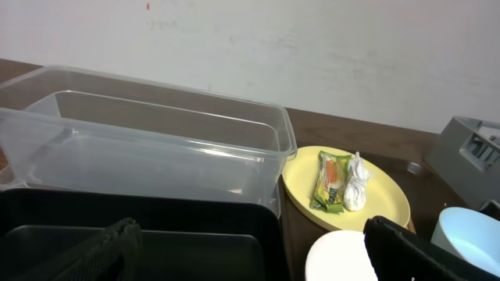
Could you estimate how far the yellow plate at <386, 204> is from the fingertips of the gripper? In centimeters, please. 34.8
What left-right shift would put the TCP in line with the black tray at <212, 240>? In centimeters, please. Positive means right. -4.2
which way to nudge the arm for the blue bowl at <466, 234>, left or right right
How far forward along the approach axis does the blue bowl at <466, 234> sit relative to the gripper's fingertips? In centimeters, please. 17.2
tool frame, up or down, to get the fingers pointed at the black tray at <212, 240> down
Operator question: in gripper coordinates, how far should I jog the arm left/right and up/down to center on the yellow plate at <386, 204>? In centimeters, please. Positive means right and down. [20.0, 17.6]
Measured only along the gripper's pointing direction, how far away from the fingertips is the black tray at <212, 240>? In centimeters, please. 12.8
